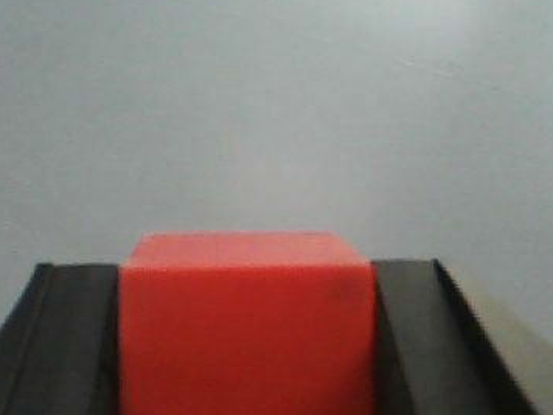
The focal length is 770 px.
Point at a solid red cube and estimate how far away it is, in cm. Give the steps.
Location: (246, 328)
Edge pixels: (120, 368), (372, 368)
Apparent size = 372 - 120 = 252 px
Physical size ≈ 3.4 cm
Distance from the camera = focal length * physical size / apparent size = 770 * 3.4 / 252 = 10.4 cm
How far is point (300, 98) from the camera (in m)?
1.586
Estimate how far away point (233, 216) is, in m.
1.362
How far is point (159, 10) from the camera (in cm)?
180.7
